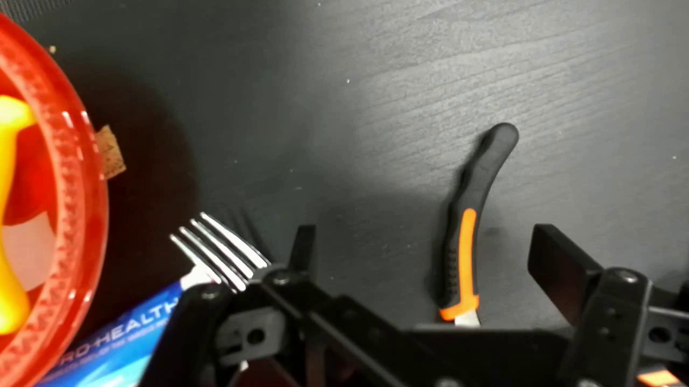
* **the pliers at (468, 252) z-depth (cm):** 17.2
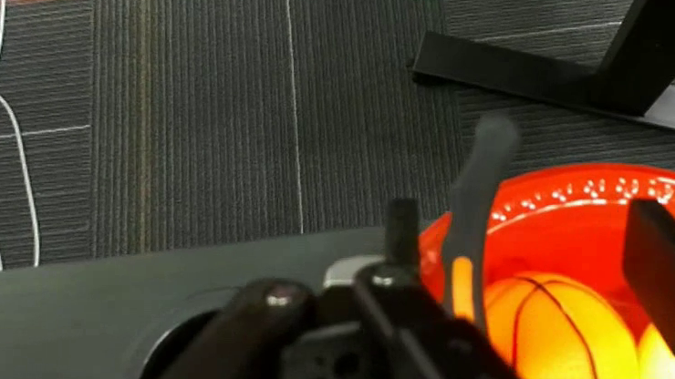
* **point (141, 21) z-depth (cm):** 114.5
